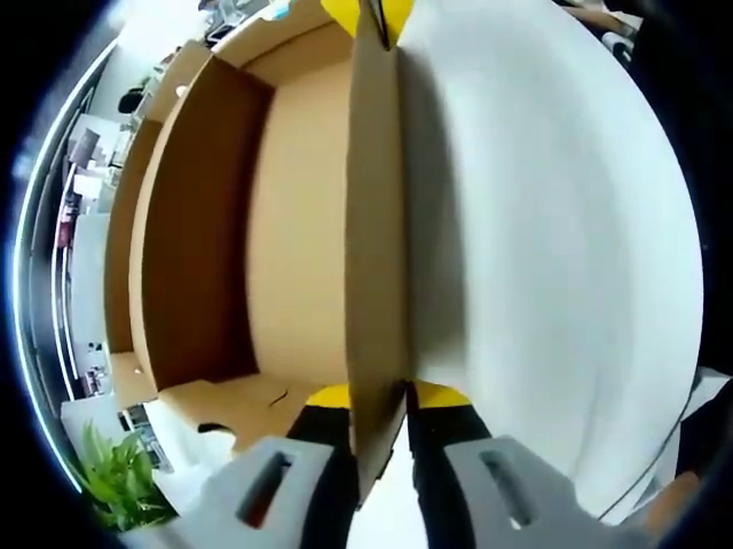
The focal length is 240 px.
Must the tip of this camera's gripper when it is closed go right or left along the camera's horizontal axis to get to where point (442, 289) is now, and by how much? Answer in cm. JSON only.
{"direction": "right", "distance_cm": 3.5}

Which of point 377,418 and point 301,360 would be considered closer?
point 377,418

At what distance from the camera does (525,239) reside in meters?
0.118

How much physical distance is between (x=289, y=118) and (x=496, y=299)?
0.225 meters

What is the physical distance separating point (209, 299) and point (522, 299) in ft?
0.759

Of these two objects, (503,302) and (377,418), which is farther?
(503,302)

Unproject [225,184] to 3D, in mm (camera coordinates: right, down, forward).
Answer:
(-149, -86, 178)

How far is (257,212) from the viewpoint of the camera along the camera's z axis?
7.13 inches

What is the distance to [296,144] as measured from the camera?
0.172 m

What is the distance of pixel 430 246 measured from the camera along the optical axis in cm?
13.5

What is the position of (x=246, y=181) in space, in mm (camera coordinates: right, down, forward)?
(-130, -90, 189)

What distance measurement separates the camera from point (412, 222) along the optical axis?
13.9cm

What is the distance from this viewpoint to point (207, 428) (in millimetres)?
87

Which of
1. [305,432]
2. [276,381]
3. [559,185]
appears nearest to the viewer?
[305,432]

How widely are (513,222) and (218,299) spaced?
0.231m

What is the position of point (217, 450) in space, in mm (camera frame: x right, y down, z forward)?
(-245, 255, 218)

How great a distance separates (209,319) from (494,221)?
225 millimetres

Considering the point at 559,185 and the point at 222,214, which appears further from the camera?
the point at 222,214

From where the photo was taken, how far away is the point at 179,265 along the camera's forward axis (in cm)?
14.0

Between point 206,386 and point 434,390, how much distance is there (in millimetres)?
160

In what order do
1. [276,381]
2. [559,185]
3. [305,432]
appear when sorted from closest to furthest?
[305,432], [559,185], [276,381]

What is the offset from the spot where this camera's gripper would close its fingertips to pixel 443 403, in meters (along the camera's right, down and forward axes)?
(0.025, -0.003, -0.045)

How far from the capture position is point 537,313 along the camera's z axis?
0.377 feet

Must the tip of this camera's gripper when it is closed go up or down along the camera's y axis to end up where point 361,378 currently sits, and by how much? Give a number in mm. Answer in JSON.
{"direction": "up", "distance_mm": 19}

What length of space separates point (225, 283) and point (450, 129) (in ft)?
0.712

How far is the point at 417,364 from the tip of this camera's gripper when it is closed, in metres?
0.025

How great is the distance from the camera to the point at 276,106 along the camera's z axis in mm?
183
